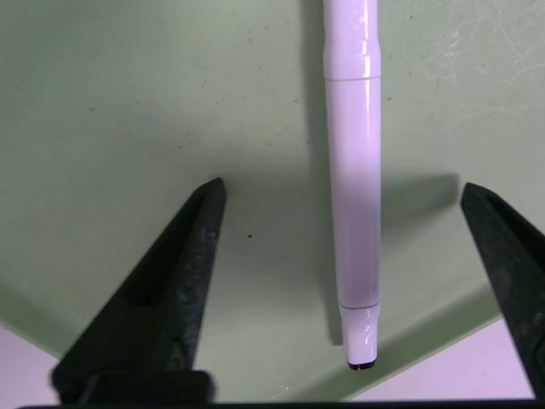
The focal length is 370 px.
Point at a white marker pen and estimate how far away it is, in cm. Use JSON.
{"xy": [355, 273], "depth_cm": 12.8}
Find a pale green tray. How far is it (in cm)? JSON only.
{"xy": [128, 98], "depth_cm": 11.3}
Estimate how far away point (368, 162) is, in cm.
11.1
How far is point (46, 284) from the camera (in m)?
0.142
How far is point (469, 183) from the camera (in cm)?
12.5
